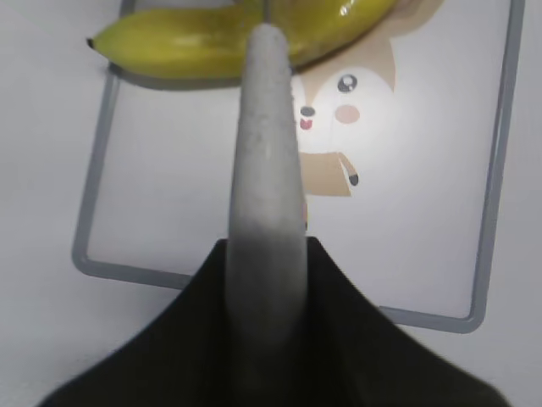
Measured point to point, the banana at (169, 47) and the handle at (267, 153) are 0.131 m apart.
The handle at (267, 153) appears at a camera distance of 0.098 m.
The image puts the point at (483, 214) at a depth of 0.221 m.
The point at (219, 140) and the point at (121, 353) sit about 0.169 m from each other.
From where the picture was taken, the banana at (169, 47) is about 0.203 m away.
